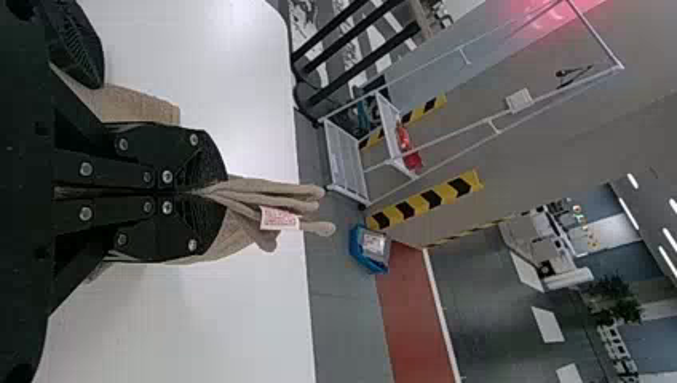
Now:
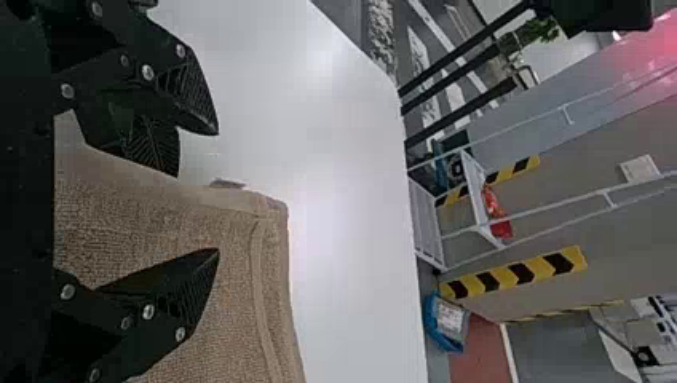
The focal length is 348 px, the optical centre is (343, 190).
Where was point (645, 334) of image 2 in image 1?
[546, 251]
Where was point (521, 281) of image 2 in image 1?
[431, 206]
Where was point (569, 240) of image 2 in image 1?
[468, 166]
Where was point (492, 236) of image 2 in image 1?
[405, 168]
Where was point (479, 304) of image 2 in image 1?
[400, 231]
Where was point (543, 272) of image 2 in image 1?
[449, 195]
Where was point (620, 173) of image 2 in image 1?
[505, 105]
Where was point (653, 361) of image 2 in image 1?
[551, 272]
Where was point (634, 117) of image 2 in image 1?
[517, 55]
